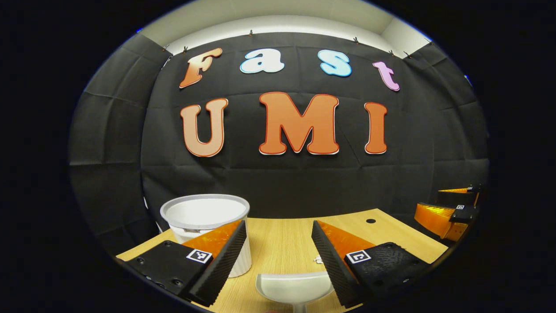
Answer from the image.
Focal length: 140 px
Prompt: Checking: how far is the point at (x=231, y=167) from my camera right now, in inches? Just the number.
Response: 22.6

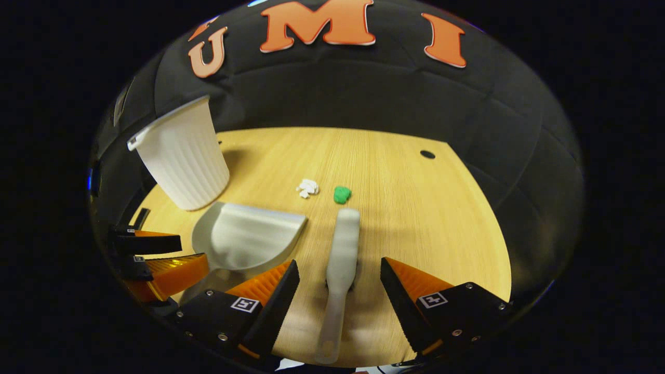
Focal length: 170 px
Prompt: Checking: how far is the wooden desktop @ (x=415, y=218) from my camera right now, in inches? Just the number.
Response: 10.3

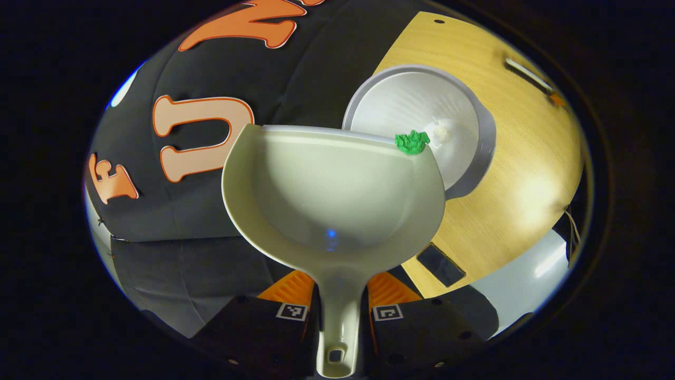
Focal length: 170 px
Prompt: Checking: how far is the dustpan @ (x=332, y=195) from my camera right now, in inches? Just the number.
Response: 6.4

